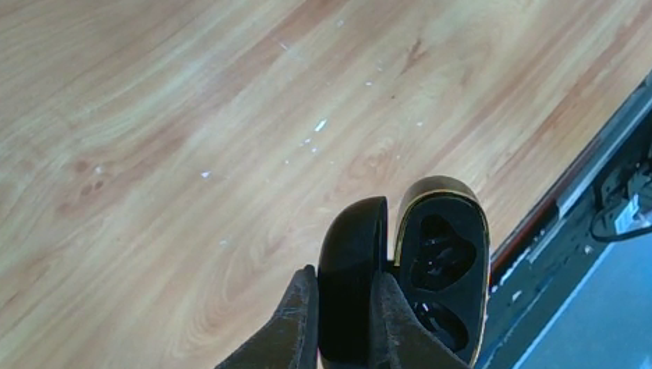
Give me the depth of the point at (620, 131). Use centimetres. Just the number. 55.2
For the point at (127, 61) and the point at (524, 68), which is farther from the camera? point at (524, 68)
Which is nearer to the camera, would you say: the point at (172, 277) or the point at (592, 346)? point at (172, 277)
